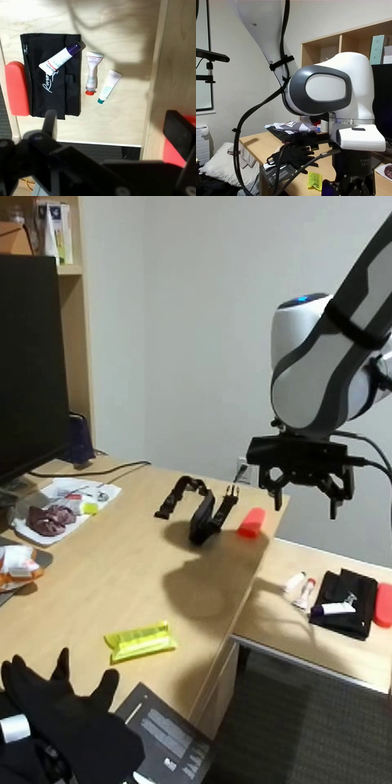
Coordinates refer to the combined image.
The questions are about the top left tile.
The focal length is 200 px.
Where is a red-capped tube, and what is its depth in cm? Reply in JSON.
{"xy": [93, 72], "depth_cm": 35.6}
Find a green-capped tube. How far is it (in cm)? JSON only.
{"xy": [110, 85], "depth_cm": 37.2}
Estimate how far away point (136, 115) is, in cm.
40.4
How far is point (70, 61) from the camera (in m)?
0.357
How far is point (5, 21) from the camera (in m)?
0.344
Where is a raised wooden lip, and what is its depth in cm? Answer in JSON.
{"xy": [1, 54], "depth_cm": 37.5}
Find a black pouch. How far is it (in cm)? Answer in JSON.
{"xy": [51, 101], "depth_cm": 39.2}
